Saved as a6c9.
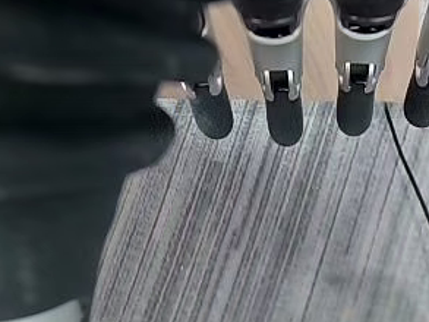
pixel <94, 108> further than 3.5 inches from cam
no
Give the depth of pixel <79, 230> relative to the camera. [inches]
Estimated at 2.5 inches.
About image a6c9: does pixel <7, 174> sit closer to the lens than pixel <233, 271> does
yes
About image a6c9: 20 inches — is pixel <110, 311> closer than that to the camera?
no
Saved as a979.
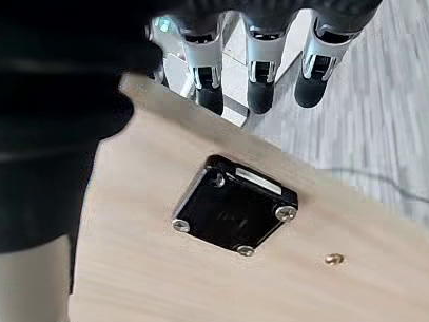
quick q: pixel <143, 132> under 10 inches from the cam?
yes
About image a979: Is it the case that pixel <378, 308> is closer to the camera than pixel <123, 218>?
no
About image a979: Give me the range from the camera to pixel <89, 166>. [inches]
The camera is 2.4 inches from pixel <89, 166>.
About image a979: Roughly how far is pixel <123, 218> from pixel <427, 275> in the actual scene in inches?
approx 6.7 inches
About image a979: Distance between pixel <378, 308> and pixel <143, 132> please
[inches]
I get 7.2 inches.
